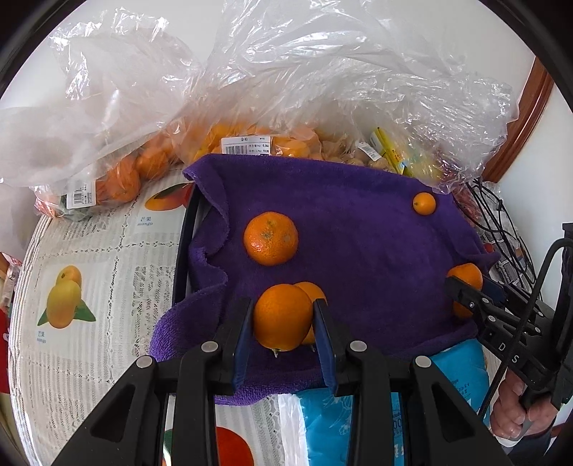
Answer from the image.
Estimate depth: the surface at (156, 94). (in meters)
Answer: 0.094 meters.
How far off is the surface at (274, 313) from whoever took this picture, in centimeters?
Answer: 10.3 centimeters.
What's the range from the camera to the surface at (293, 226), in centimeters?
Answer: 17.0 centimeters.
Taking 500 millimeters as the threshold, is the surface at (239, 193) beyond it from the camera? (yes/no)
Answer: No.
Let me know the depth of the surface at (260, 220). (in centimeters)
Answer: 16.5 centimeters.
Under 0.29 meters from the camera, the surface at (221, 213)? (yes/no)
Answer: Yes.
